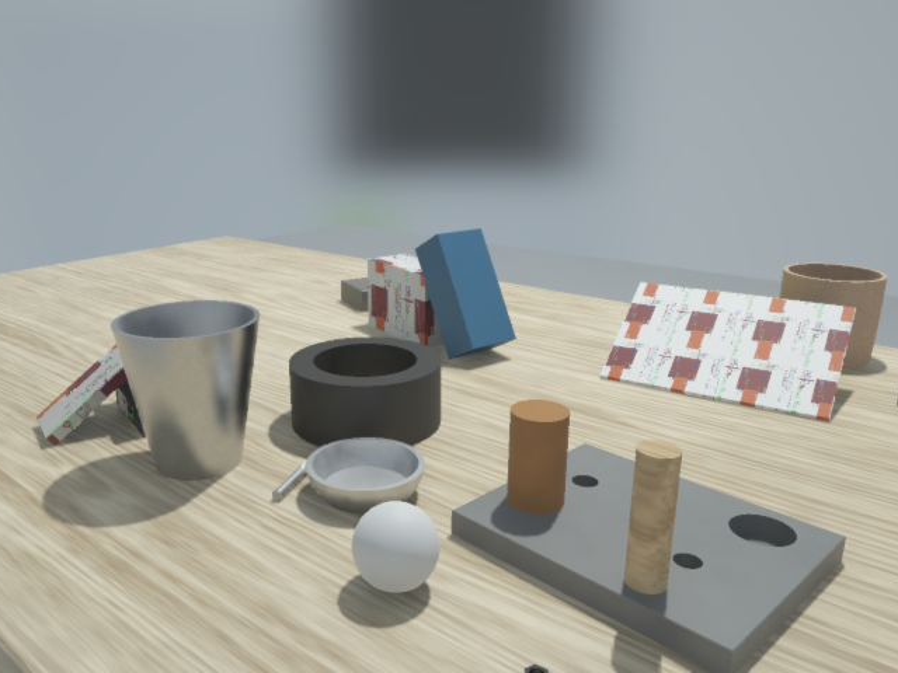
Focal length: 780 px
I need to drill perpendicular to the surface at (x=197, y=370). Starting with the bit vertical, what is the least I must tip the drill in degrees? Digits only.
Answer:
80
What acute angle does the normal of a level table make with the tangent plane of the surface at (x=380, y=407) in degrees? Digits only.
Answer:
0
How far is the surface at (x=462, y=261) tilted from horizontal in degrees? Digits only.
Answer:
61
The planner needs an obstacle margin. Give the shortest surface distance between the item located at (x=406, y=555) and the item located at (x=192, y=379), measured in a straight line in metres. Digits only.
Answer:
0.134
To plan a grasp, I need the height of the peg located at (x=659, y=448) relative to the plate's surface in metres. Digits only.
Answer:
0.067
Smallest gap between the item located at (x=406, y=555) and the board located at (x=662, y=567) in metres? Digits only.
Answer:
0.034
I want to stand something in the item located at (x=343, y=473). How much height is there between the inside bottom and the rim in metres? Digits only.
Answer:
0.016
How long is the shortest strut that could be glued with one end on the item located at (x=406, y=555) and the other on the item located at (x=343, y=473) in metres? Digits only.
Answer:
0.039
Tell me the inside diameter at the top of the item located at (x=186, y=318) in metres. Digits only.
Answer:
0.085
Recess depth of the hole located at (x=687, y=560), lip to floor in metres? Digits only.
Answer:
0.007
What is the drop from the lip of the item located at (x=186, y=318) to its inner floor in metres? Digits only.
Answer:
0.091
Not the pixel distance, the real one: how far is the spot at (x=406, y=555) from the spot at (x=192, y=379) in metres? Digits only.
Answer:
0.177
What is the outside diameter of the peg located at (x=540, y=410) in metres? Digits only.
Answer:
0.032
